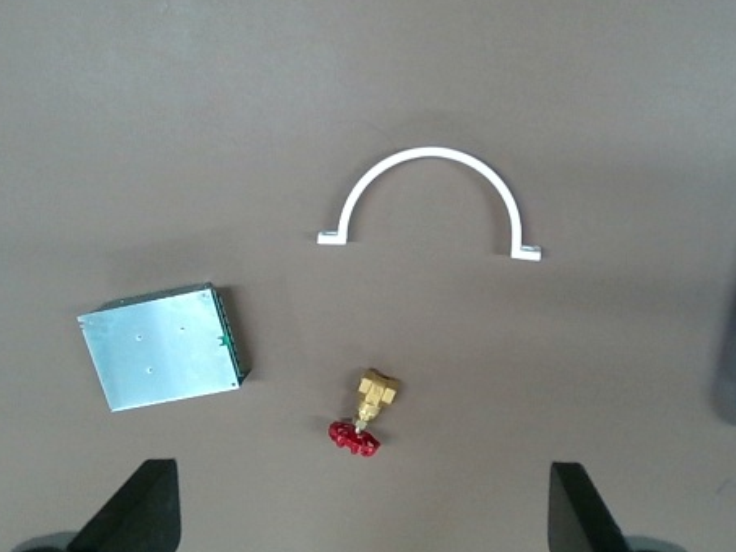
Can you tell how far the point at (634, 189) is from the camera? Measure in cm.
54.8 centimeters

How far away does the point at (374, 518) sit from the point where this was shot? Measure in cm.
65.8 centimeters

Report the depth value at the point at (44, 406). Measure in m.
0.657 meters

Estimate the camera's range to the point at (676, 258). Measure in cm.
56.1 centimeters

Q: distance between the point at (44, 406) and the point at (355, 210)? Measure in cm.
37.8 centimeters

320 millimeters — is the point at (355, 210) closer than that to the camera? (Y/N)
N

